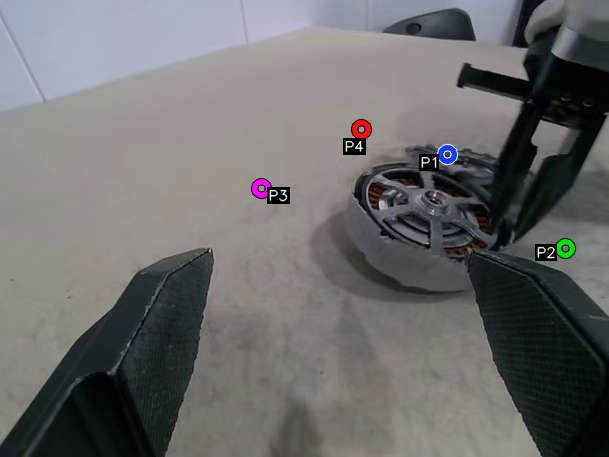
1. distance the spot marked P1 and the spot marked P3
151 millimetres
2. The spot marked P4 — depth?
396 millimetres
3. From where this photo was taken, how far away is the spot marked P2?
236 millimetres
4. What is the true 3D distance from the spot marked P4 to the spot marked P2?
226 millimetres
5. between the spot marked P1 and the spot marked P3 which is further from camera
the spot marked P3
